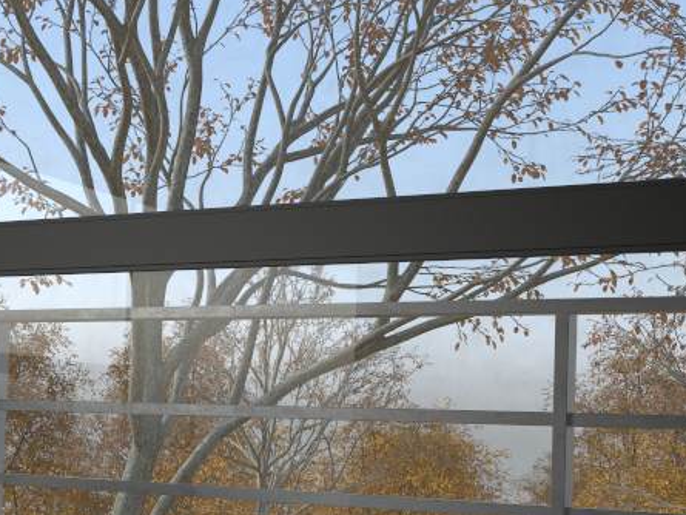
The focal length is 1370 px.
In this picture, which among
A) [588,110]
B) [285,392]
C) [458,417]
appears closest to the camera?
[588,110]

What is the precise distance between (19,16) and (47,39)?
893 cm

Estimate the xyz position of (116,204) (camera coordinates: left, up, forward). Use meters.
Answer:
(2.16, 0.51, 12.96)

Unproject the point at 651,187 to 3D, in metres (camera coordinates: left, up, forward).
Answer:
(-0.40, 0.09, 1.83)

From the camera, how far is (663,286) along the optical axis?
11.4 feet

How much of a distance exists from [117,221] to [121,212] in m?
11.0

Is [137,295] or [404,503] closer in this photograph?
[404,503]

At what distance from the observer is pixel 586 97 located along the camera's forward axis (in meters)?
3.62

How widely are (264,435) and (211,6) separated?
27.6m

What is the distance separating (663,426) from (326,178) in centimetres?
1036

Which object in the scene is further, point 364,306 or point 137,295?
point 137,295

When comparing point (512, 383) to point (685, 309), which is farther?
point (685, 309)

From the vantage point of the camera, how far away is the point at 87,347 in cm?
364

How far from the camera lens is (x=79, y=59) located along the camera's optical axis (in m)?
3.95

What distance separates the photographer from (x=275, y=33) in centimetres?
1646

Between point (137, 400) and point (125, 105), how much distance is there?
3.58m

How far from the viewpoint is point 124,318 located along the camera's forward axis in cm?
517

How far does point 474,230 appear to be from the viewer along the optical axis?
1927mm

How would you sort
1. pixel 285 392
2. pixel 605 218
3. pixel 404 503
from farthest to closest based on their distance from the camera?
pixel 285 392
pixel 404 503
pixel 605 218

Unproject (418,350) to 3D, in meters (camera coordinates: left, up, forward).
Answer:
(-0.19, -0.24, 3.50)

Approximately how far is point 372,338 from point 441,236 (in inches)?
439

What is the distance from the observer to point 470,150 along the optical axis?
13261mm

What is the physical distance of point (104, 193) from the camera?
376 centimetres
